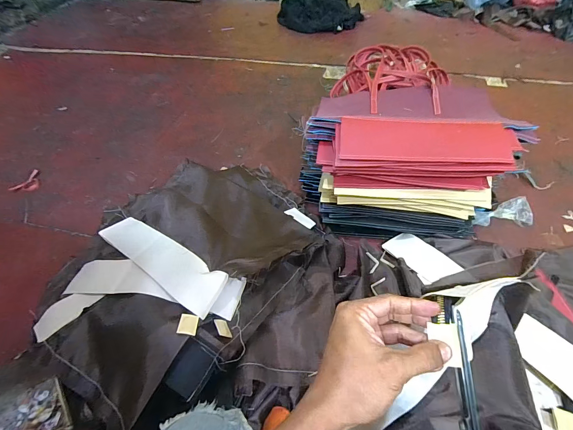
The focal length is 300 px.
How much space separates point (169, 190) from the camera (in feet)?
2.53

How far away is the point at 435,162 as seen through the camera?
0.57 metres

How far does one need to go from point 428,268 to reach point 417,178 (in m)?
0.36

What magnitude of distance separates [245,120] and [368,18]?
1283 millimetres

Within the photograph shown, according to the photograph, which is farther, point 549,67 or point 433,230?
point 549,67

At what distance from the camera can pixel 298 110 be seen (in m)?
1.10

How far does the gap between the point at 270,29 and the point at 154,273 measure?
1.68 meters

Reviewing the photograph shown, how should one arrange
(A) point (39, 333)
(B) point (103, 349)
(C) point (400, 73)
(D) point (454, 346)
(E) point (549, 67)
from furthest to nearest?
1. (E) point (549, 67)
2. (C) point (400, 73)
3. (A) point (39, 333)
4. (B) point (103, 349)
5. (D) point (454, 346)

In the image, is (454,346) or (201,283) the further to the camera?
(201,283)

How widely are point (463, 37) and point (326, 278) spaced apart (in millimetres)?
1629

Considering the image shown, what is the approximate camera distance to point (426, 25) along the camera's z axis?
1.69 metres

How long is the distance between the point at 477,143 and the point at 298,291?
17.06 inches

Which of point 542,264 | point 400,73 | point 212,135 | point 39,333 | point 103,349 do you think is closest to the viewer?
point 103,349

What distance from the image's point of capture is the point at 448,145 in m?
0.56

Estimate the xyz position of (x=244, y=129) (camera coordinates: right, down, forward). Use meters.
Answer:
(-0.144, -0.297, 1.032)

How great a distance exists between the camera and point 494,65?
4.297ft

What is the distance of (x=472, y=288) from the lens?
0.28 m

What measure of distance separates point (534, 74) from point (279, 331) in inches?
60.34

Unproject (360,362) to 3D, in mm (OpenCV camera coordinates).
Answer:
(57, 114, 229)

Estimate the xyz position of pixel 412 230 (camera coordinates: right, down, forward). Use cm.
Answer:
(28.8, 3.6, 68.1)

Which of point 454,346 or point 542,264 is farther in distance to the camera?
point 542,264

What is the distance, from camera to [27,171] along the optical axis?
3.044ft

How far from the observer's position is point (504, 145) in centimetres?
54.5
